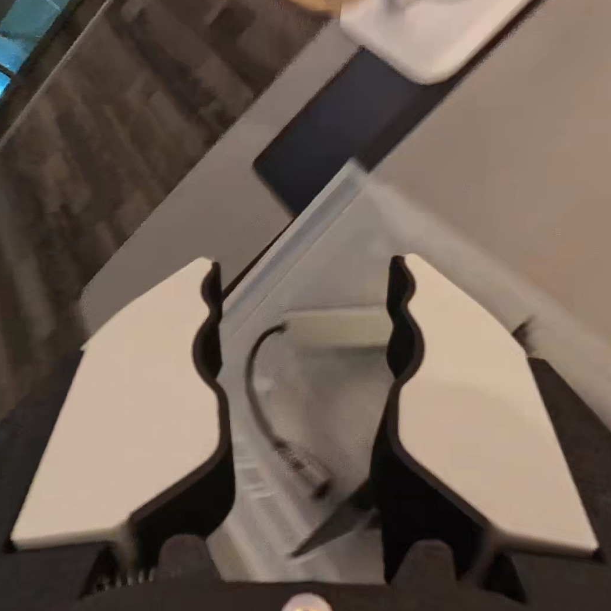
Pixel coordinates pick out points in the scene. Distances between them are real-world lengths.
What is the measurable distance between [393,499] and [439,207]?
13.14 inches

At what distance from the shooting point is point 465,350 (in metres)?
0.093

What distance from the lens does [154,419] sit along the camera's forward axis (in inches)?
3.06

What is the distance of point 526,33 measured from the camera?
37.7cm

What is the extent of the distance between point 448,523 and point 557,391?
34 millimetres

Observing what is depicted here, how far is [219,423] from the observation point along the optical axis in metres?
0.077

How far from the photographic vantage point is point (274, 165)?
1.561 feet

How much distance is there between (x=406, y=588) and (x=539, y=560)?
19 mm

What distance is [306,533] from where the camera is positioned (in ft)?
1.042

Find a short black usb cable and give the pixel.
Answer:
[253, 392]

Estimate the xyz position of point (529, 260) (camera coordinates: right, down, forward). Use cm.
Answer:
(15.8, -3.1, 33.2)

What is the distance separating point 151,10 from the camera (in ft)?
6.776

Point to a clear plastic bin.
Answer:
(297, 235)

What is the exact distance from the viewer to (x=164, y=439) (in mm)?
75

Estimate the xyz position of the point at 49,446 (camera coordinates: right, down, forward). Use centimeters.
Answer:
(-3.9, 2.2, 7.3)
